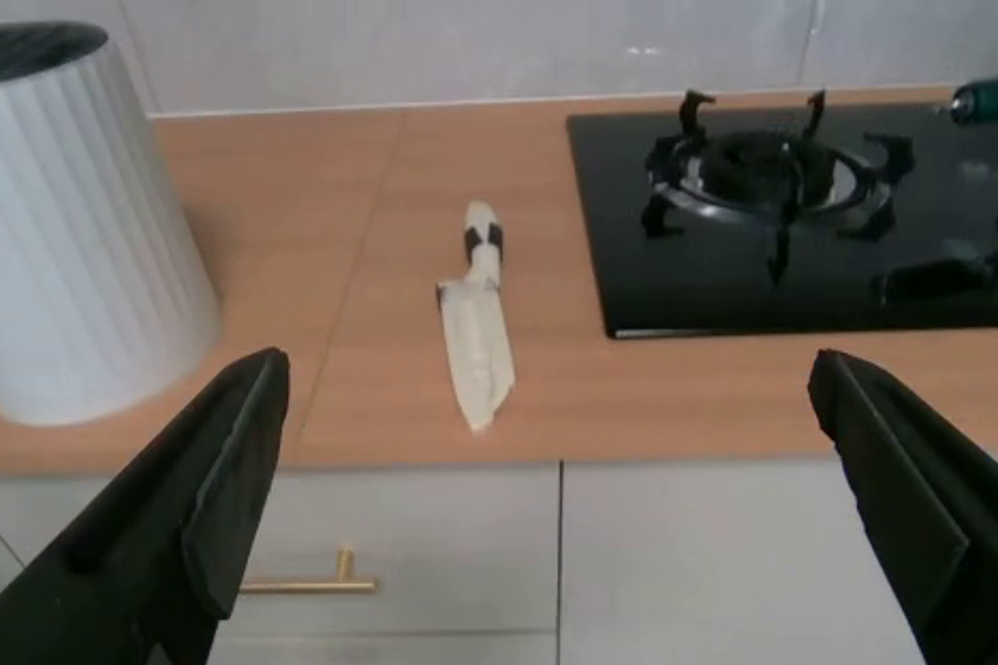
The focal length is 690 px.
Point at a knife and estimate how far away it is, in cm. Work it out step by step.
Location: (471, 300)
Opposite edges: (443, 319), (500, 314)
Size in the image = √((500 - 443)² + (319 - 314)²) = 57 px
Physical size ≈ 3.9 cm
Distance from the camera = focal length × physical size / size in the image = 690 × 3.9 / 57 = 47.2 cm
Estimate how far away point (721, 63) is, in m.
0.81
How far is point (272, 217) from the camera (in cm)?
61.3
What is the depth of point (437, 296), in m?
0.50
